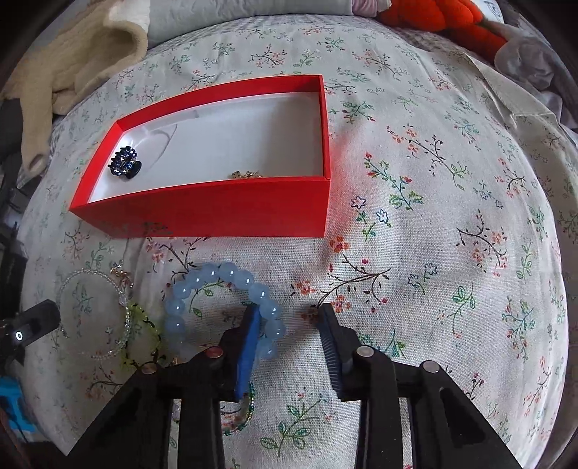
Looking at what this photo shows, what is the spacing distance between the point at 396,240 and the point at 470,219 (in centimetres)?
7.1

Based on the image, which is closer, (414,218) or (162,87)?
(414,218)

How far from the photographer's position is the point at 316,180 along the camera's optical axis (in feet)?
0.264

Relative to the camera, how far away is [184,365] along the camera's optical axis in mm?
69

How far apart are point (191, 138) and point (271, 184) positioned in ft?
0.298

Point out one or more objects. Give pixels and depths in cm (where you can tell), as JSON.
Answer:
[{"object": "red box", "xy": [217, 213], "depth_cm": 10.8}, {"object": "yellow-green bracelet", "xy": [143, 332]}, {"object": "beige garment", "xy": [72, 65]}, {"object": "blue bead bracelet", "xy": [224, 307]}, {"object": "clear bead bracelet", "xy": [94, 314]}]

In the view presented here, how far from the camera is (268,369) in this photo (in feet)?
0.360

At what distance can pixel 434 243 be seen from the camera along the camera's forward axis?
12.4 cm

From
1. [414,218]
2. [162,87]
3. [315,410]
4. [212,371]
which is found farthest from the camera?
[162,87]

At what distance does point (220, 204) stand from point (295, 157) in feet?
0.144

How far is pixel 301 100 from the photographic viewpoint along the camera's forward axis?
117mm

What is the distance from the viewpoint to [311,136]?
107mm

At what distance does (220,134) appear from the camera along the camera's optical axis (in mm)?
123

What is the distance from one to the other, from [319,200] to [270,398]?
105mm

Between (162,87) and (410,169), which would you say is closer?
(410,169)

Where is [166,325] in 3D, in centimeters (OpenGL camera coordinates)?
(-7.6, -4.4, -11.7)

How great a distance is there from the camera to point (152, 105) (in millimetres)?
120

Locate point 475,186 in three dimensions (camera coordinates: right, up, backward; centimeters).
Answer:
(15.8, 5.8, -13.4)
